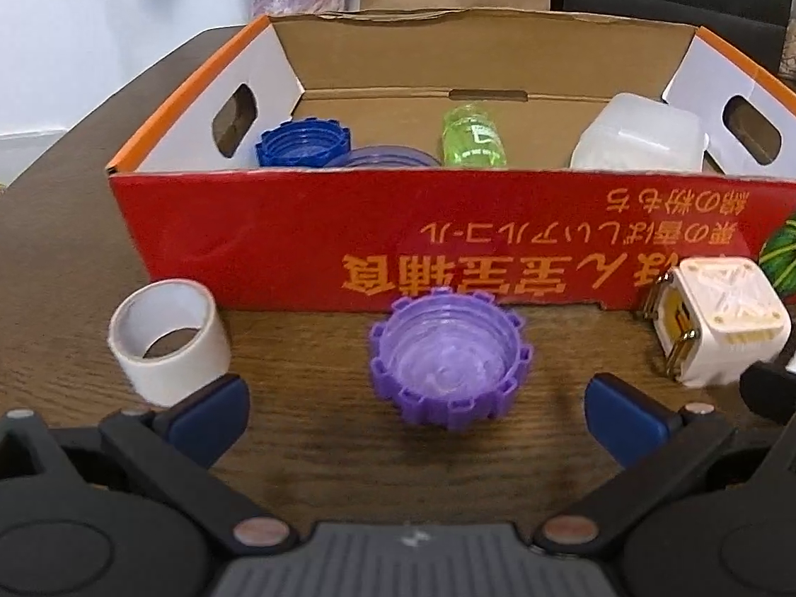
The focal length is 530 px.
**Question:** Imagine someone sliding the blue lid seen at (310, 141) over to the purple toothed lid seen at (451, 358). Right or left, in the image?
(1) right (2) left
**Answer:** (1) right

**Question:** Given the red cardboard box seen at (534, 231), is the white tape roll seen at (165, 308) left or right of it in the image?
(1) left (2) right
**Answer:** (1) left

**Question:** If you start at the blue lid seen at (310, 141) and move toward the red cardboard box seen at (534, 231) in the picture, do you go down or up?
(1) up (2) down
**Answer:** (2) down

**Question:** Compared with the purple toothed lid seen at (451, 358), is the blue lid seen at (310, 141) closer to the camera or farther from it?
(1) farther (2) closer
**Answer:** (1) farther

